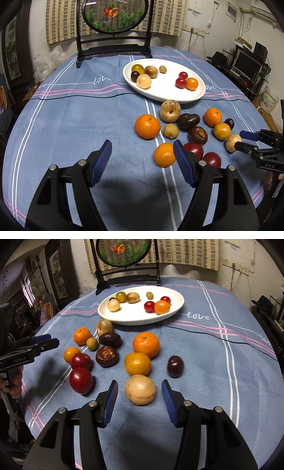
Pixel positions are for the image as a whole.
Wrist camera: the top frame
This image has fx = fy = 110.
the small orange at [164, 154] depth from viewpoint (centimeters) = 14
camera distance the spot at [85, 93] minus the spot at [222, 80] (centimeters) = -15
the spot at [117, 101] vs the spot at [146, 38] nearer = spot at [117, 101]
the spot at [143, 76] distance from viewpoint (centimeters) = 27
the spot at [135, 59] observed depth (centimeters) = 47
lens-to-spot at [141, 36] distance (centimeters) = 95
